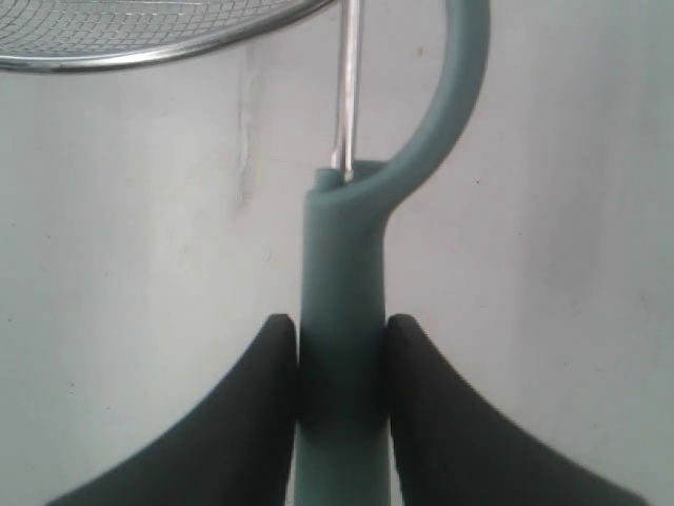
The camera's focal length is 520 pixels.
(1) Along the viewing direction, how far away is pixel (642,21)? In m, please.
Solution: 0.211 m
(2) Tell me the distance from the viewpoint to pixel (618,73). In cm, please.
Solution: 21.4 cm
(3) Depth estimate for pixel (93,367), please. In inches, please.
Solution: 10.3 in
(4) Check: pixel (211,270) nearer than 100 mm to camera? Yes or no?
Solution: no
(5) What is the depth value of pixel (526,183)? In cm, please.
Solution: 22.2 cm
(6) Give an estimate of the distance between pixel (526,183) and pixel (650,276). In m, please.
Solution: 0.062 m
